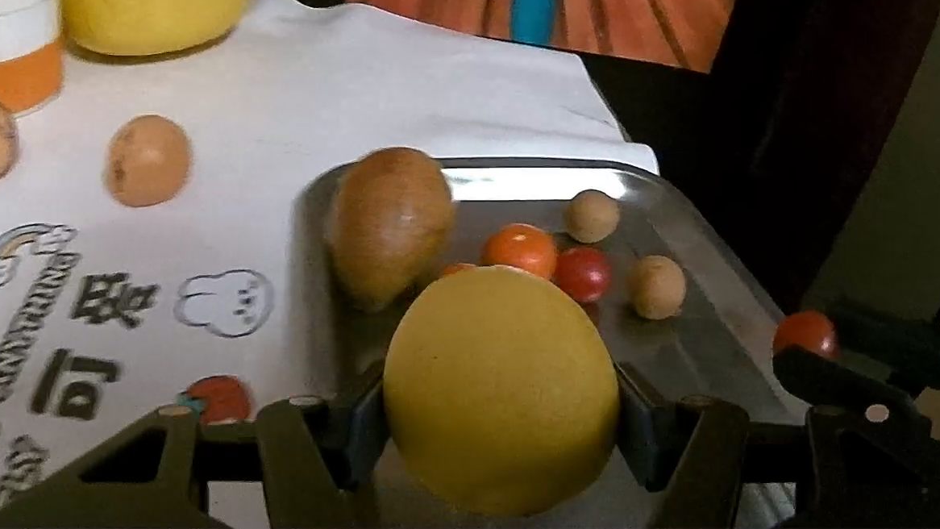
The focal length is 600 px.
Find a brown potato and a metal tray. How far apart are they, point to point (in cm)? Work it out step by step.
Brown potato: at (389, 222), depth ~ 22.4 cm
Metal tray: at (706, 235), depth ~ 30.6 cm
Difference in the image plane ~ 15.1 cm
Depth difference = 30.6 - 22.4 = 8.2 cm
Distance = sqrt(difference in the image plane**2 + depth difference**2) = sqrt(15.1**2 + 8.2**2) = 17.2 cm
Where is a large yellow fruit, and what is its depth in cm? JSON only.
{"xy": [501, 389], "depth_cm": 11.5}
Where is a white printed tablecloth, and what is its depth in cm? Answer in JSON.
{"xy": [93, 316], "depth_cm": 19.9}
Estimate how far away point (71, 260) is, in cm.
21.9
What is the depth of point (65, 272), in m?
0.212
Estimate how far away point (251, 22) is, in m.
0.488
